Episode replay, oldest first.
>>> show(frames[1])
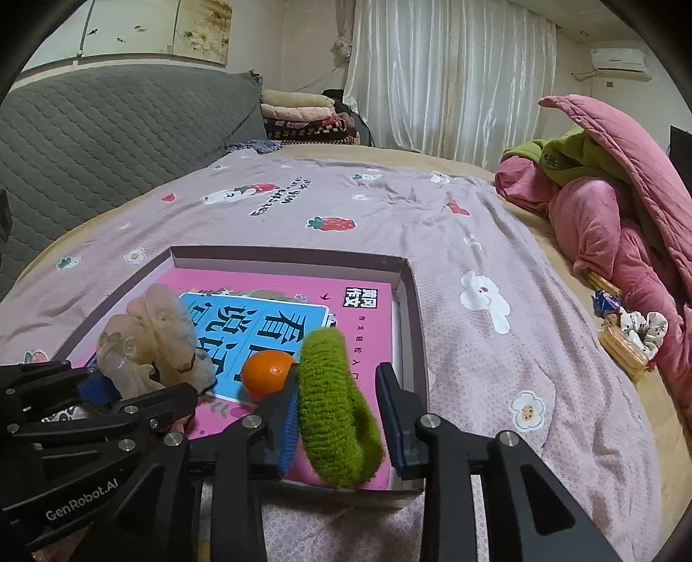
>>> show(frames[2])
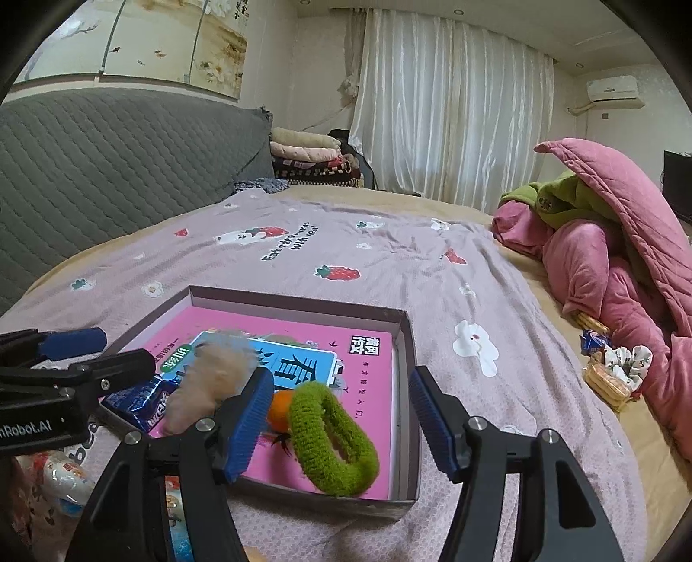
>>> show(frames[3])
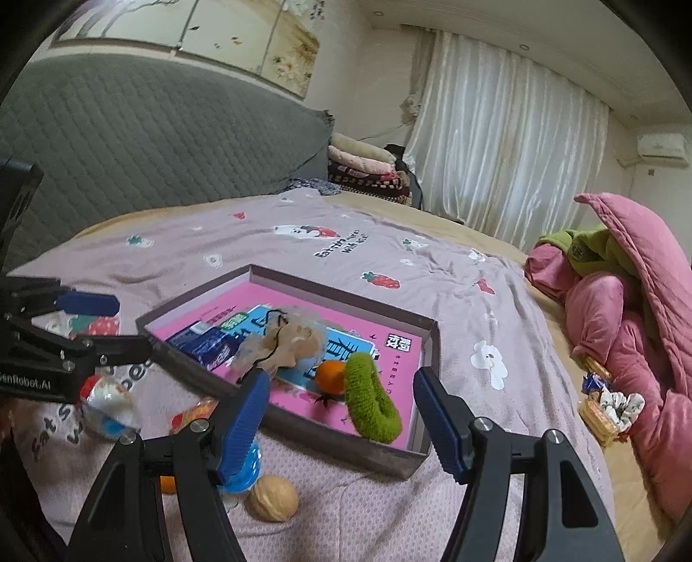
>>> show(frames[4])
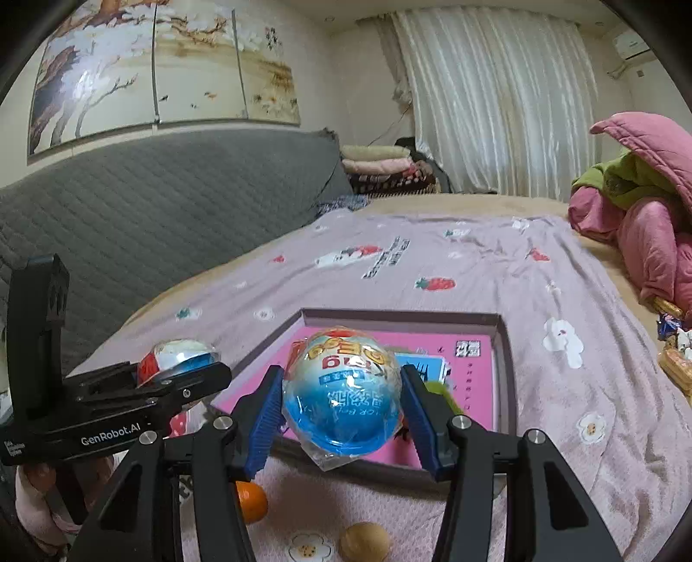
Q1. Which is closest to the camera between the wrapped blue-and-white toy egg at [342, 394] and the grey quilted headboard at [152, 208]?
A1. the wrapped blue-and-white toy egg

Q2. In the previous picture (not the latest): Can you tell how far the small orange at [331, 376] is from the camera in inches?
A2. ~8.9 inches

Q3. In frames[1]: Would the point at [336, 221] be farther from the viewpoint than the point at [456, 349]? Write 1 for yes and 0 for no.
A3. 1

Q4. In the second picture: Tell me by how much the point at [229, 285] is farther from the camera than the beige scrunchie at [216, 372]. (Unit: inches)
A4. ~9.9 inches

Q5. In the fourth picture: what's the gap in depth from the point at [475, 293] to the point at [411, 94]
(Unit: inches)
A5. ~62.7 inches

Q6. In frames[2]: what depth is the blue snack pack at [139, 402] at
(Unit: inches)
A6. ~6.1 inches

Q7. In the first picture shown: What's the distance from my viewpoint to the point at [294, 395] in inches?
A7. ~3.9 inches

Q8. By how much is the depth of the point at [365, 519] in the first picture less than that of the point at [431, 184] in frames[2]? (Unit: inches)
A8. 92.0 inches

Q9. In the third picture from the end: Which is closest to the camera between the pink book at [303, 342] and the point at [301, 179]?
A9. the pink book at [303, 342]

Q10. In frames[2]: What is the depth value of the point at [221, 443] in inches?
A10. ~2.7 inches

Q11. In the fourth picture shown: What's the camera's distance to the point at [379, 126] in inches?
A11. ~91.8 inches

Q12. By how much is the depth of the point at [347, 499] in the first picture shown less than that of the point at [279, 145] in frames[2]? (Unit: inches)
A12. 60.7 inches

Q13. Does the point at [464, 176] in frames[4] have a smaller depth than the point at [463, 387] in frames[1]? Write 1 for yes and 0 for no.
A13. 0

